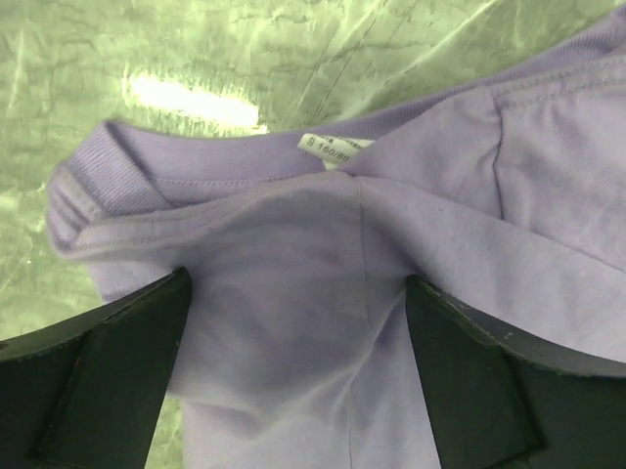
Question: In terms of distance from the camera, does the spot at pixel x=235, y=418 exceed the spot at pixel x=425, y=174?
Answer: yes

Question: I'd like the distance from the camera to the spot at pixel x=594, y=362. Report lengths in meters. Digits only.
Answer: 0.070

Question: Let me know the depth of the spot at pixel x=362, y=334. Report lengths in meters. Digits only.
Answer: 0.148

